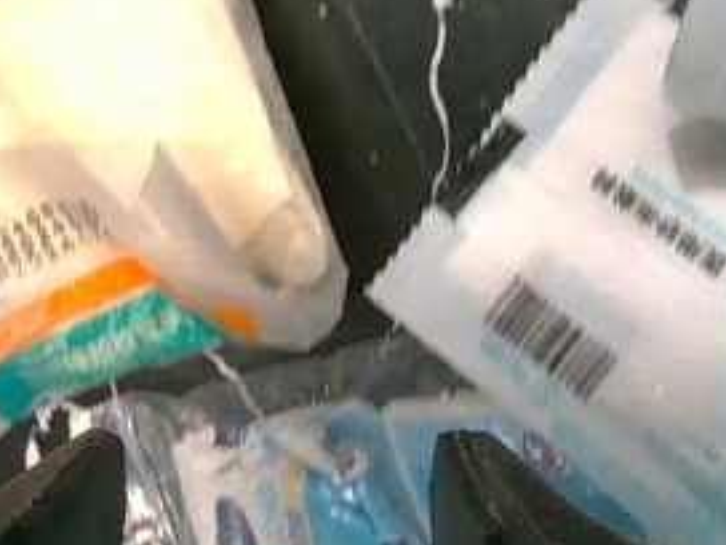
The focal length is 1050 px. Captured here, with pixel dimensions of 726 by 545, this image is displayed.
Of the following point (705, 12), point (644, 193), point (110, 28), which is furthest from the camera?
point (110, 28)

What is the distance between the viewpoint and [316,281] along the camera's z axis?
161 millimetres

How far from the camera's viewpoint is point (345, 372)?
0.19 metres

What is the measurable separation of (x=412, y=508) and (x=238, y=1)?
0.09 meters

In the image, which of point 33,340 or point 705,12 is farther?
point 33,340

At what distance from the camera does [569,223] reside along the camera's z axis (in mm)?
153

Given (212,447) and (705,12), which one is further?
(212,447)

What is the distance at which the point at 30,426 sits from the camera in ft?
0.74

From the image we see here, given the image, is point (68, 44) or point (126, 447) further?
point (126, 447)

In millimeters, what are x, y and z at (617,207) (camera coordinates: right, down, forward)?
(36, -9, 150)

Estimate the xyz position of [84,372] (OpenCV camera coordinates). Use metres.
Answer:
(-0.052, 0.019, 0.195)

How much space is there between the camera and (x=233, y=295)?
16.0 cm

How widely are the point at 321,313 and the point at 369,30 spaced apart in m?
0.05

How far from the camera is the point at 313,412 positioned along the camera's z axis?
0.19 meters

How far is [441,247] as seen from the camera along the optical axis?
0.16 meters

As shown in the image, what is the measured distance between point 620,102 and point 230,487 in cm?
10.2

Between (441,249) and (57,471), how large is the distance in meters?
0.07

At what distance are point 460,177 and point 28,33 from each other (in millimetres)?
80

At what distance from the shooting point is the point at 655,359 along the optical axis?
0.15 metres

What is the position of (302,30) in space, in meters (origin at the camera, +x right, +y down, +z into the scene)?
(-0.010, -0.040, 0.178)

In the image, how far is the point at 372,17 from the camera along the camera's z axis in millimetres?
173

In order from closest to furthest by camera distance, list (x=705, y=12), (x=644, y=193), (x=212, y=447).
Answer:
(x=705, y=12) < (x=644, y=193) < (x=212, y=447)
